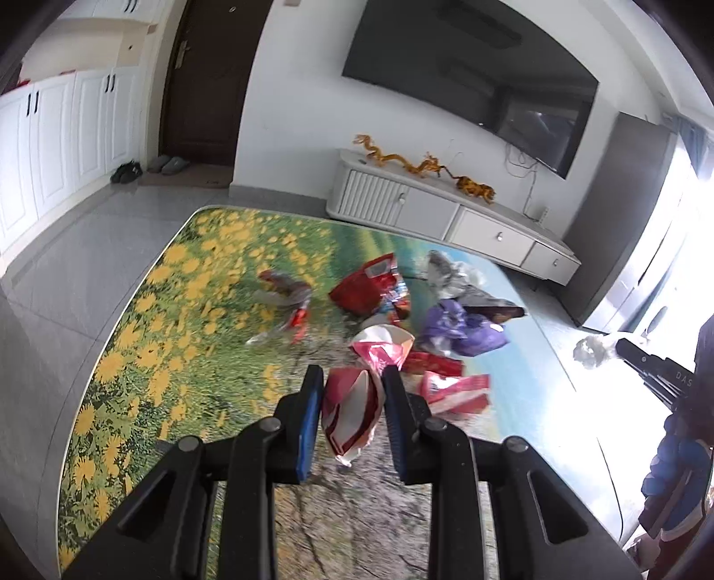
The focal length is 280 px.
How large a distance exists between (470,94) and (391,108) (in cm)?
44.5

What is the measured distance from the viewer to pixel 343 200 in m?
1.258

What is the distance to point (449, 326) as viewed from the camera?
27.1 centimetres

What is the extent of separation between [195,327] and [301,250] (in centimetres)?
19.1

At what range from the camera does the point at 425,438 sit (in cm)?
6.8

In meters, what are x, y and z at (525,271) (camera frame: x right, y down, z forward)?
(1.179, -0.201, 1.599)

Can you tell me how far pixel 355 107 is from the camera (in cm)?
116.0

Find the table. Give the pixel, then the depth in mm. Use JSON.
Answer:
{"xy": [134, 321], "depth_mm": 208}

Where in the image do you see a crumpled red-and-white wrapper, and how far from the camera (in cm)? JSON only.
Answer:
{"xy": [350, 413], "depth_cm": 9.9}

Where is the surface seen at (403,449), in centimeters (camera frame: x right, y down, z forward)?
(1.4, 4.1, 6.6)

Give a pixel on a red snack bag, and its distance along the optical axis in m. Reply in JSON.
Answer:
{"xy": [366, 286], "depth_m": 0.278}

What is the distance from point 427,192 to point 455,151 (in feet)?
1.333

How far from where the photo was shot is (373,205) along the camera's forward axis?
1.282 m

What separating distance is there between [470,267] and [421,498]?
0.310 metres

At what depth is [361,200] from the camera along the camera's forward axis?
4.143ft

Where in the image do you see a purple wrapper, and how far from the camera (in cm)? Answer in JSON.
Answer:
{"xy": [455, 330], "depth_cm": 27.0}

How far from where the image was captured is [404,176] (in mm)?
1211

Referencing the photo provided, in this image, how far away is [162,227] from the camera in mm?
1083

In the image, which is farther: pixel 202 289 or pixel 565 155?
pixel 565 155

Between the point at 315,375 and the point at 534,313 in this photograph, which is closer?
the point at 315,375

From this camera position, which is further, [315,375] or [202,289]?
[202,289]
